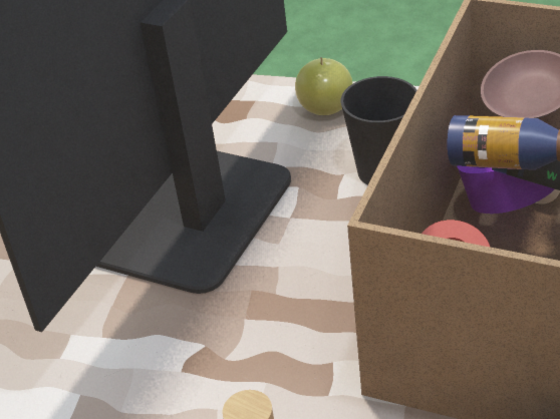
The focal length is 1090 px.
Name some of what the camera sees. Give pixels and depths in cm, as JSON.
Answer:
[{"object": "bowl", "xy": [529, 84], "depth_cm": 112.5}, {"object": "bottle", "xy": [507, 142], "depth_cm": 101.1}]

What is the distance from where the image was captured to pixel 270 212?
49.49 inches

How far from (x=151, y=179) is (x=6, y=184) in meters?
0.240

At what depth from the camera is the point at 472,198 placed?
1.156 meters

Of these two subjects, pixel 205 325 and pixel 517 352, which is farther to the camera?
pixel 205 325

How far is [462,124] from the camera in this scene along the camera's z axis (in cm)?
103.3

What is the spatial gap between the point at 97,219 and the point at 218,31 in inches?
10.77

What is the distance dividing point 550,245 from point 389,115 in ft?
0.811

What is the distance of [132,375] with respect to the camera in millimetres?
1099

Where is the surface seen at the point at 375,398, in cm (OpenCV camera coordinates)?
(9.1, 18.0, 104.5)

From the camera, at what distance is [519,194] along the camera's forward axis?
1.120 m

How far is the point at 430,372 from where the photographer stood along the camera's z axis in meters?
0.989

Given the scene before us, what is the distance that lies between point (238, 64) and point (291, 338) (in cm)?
35.0

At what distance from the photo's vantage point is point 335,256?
1197 mm

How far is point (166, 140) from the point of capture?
116.2cm

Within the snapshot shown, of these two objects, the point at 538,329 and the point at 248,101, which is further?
the point at 248,101

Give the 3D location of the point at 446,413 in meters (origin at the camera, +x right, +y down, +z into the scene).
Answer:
(0.154, 0.190, 1.019)

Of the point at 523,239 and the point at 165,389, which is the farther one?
the point at 523,239
